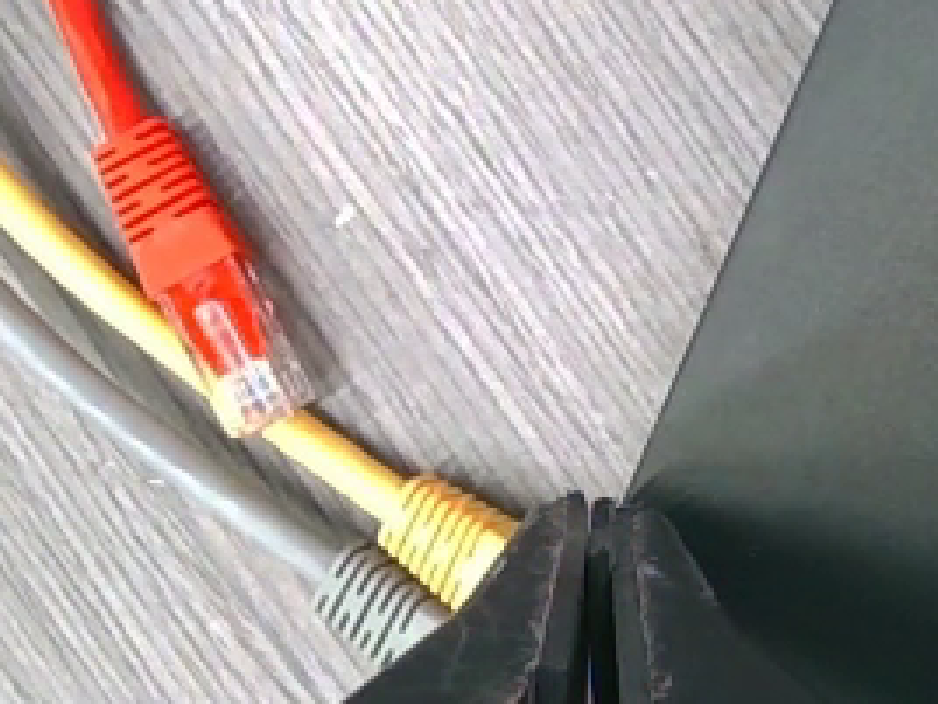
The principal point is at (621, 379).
1. Locate the red plug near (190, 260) in 3D relative to the camera. Output x, y, z in centimeters, where the axes are x right, y forward, z up.
(-5.7, 18.0, 1.6)
